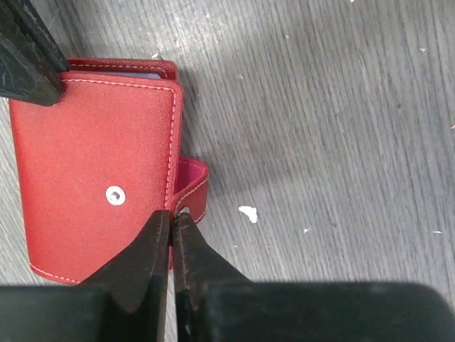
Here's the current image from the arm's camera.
Which direction and how far sideways to align the fingertips with the wallet located at <104, 170>? left 28 millimeters
Is the wallet located at <104, 170> beyond where the jaws end up after a 11 millimeters advance along their pointing direction? (yes/no) yes
